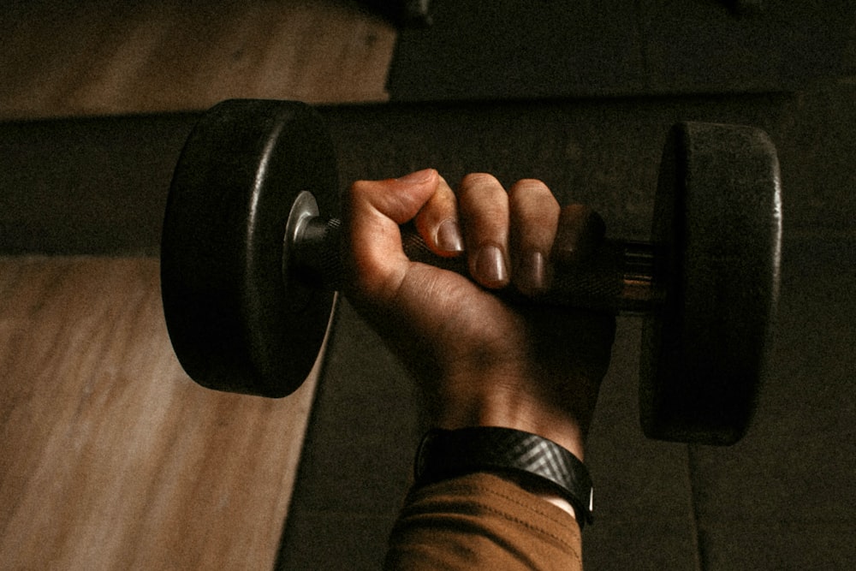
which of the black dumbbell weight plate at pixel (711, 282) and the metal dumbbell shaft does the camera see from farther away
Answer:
metal dumbbell shaft
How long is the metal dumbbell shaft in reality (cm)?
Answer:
16.2
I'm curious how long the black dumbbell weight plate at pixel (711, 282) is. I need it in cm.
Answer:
11.6
